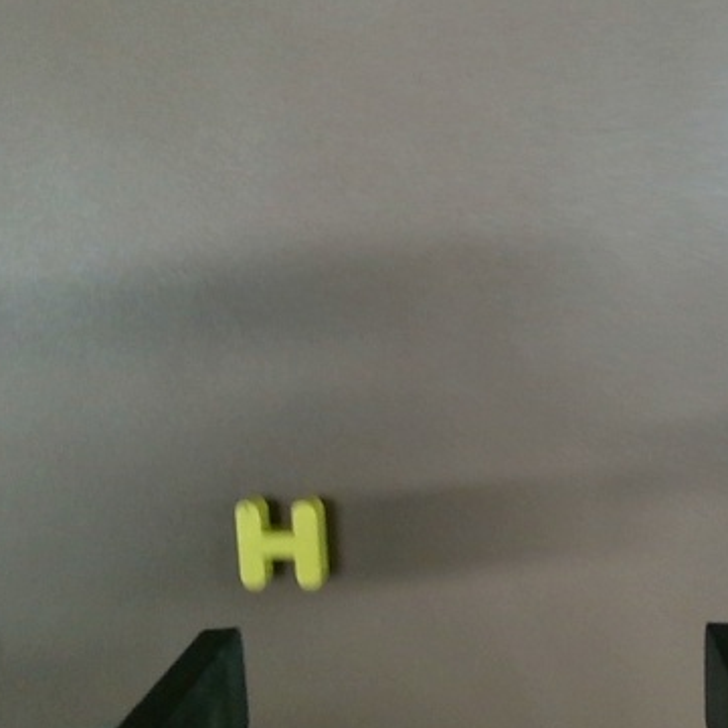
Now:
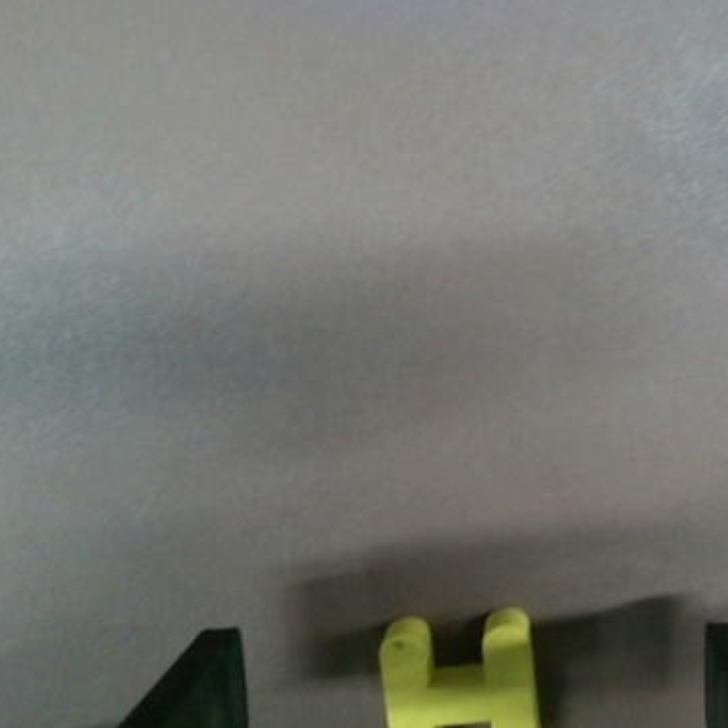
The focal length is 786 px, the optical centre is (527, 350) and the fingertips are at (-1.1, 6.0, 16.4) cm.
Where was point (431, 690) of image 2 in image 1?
[263, 536]
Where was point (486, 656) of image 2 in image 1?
[294, 519]
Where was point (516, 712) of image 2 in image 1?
[310, 555]
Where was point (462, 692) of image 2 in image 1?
[280, 539]
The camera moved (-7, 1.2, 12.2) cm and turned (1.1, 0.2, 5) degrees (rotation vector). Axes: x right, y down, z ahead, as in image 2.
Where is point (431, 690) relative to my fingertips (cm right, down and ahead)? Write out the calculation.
Match in image 1: (263, 536)
Lens distortion: small
With the camera's turn undone = (263, 536) rotated by (-1.1, -0.2, -5) degrees = (277, 575)
Disparity in x = 277 - 431 = -154 px
Pixels from centre = 277 - 527 = -250 px
Depth = (focal length * move right - pixels from centre * move ahead) / disparity = (786 * (-7) - (-250) * 12.2) / (-154) = (-5502 - (-3050)) / (-154) = -2452 / (-154) = 15.9 cm
Right of the camera = (x - centre x) * depth / focal length = (431 - 527) * 15.9 / 786 = -1.9 cm
Down from the camera = (y - centre y) * depth / focal length = (690 - 350) * 15.9 / 786 = 6.9 cm
From the fingertips = (right, down, depth) - fingertips = (-1.9, 6.9, 15.9) - (-1.1, 6.0, 16.4) = (-0.8, 0.9, -0.5) cm
Between the fingers? yes
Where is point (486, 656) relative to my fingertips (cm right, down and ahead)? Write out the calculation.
Match in image 1: (294, 519)
Lens distortion: small
With the camera's turn undone = (294, 519) rotated by (-1.1, -0.2, -5) degrees = (306, 555)
Disparity in x = 306 - 486 = -180 px
Pixels from centre = 306 - 527 = -221 px
Depth = (focal length * move right - pixels from centre * move ahead) / disparity = (786 * (-7) - (-221) * 12.2) / (-180) = (-5502 - (-2696.2)) / (-180) = -2805.8 / (-180) = 15.6 cm
Right of the camera = (x - centre x) * depth / focal length = (486 - 527) * 15.6 / 786 = -0.8 cm
Down from the camera = (y - centre y) * depth / focal length = (656 - 350) * 15.6 / 786 = 6.1 cm
From the fingertips = (right, down, depth) - fingertips = (-0.8, 6.1, 15.6) - (-1.1, 6.0, 16.4) = (0.3, 0.1, -0.8) cm
Between the fingers? yes
